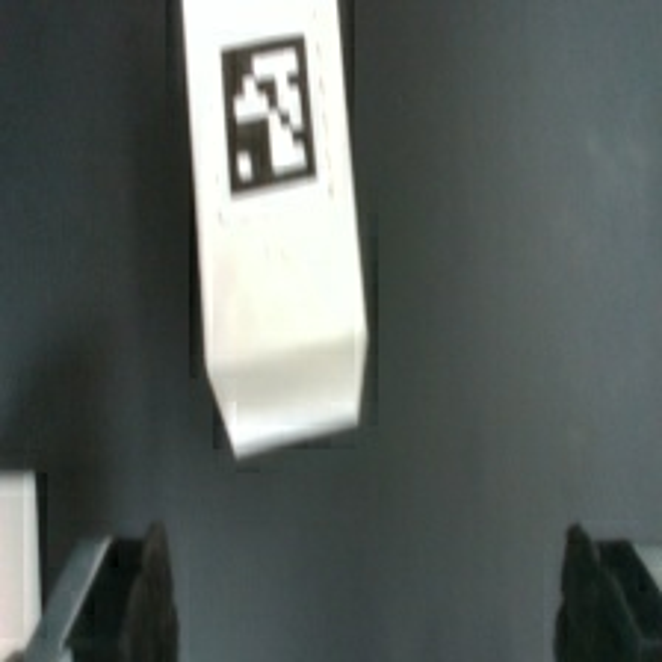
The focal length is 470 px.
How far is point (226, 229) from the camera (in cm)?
9.8
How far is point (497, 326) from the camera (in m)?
0.138
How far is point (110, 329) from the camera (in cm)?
13.2
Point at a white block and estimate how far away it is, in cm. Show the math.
Position in the image: (285, 341)
Endpoints: (200, 229), (353, 220)
Apparent size = sqrt((353 - 200)**2 + (229 - 220)**2) = 153 px
Actual size ~ 3.2 cm
Distance from the camera = focal length * actual size / apparent size = 470 * 3.2 / 153 = 9.8 cm
